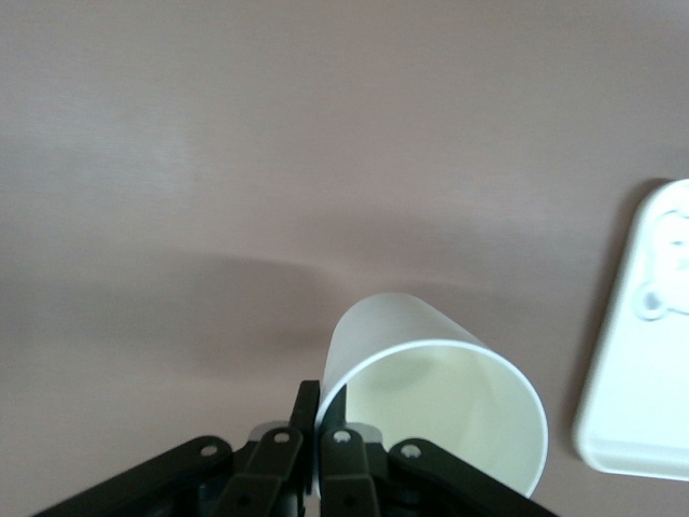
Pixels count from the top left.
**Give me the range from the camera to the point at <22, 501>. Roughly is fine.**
265 millimeters

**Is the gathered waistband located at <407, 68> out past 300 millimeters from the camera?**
not found

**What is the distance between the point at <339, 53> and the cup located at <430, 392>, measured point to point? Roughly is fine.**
201 millimeters

